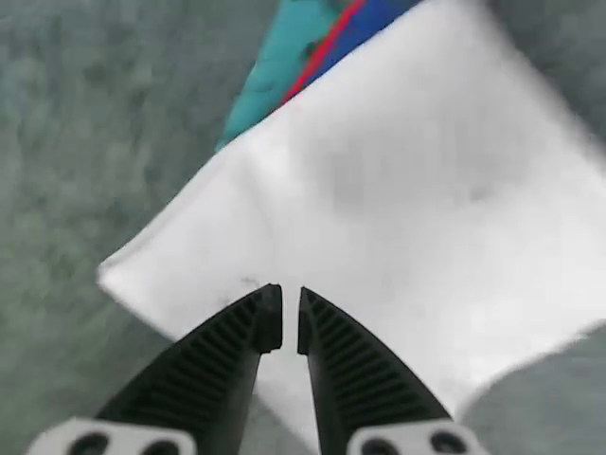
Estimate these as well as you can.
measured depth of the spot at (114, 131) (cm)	20.4
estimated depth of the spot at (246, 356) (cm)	10.4
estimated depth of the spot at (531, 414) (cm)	27.8
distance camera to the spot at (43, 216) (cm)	21.0
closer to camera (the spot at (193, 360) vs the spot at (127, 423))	spot at (127, 423)
